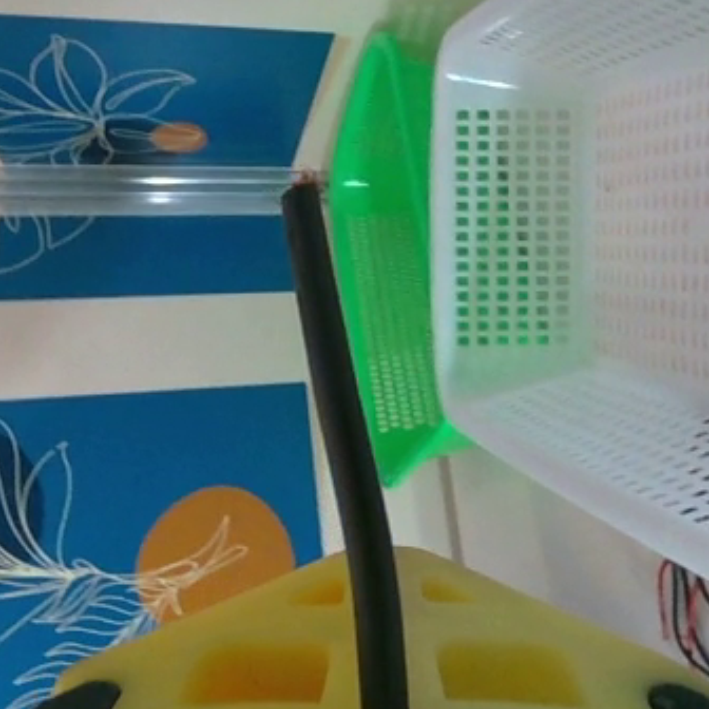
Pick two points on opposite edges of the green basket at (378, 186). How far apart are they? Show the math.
True size ≈ 38.3 cm
Edge pixels: (370, 41), (413, 467)
Size in pixels = √((413 − 370)² + (467 − 41)²) = 428 px
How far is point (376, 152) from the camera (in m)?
0.878
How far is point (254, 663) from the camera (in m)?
0.073
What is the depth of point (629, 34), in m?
0.454
